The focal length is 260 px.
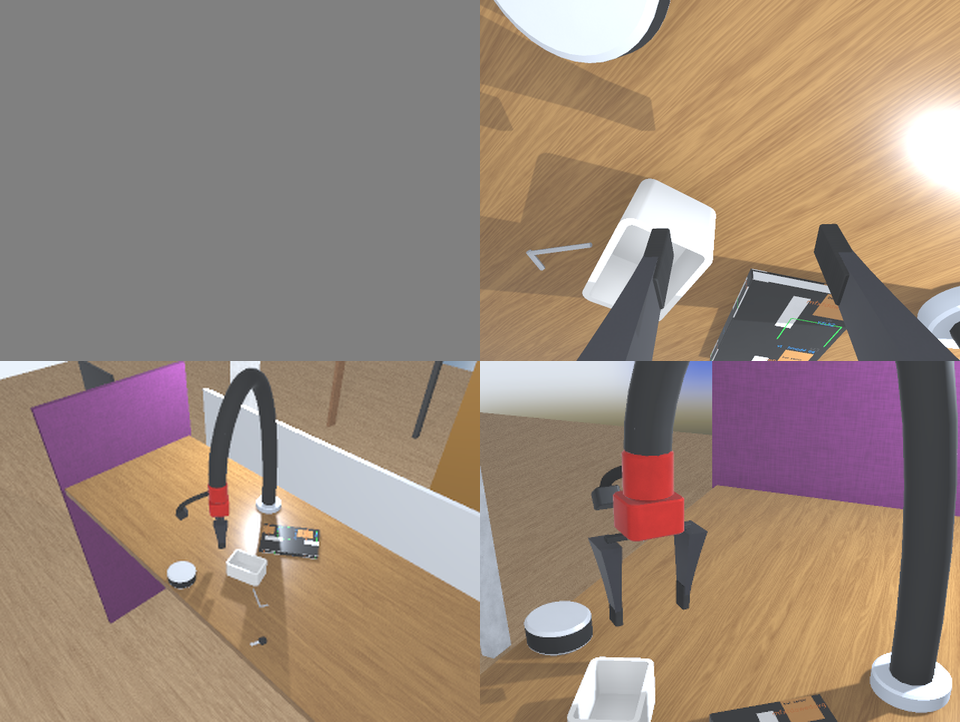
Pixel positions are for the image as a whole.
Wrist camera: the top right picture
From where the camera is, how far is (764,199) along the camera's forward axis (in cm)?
21.9

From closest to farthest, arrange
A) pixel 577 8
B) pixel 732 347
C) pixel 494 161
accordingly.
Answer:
1. pixel 577 8
2. pixel 494 161
3. pixel 732 347

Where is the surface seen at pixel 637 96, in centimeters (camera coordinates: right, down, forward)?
(-5.6, -5.7, 17.7)

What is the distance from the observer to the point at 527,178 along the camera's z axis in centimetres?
21.6

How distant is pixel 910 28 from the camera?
0.152 m

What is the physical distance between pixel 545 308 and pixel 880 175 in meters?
0.385

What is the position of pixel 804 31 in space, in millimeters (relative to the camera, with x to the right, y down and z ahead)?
(50, -88, 154)

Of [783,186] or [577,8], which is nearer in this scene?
[577,8]

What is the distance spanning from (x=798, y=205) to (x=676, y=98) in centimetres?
13.0

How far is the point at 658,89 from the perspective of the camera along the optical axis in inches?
6.88

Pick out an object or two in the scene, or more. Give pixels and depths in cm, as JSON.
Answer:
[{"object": "book", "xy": [779, 320], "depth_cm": 28.8}, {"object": "tray", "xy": [648, 215], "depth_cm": 17.8}, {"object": "hex key", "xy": [553, 249], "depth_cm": 25.4}]

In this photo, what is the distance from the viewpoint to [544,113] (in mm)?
186

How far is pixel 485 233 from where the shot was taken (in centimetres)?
25.1

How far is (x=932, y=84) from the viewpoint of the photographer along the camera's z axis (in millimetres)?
167

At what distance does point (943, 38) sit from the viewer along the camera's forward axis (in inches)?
6.05

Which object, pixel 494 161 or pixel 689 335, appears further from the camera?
pixel 689 335

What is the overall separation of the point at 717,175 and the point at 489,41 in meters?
0.170

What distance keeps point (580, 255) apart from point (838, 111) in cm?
26.5
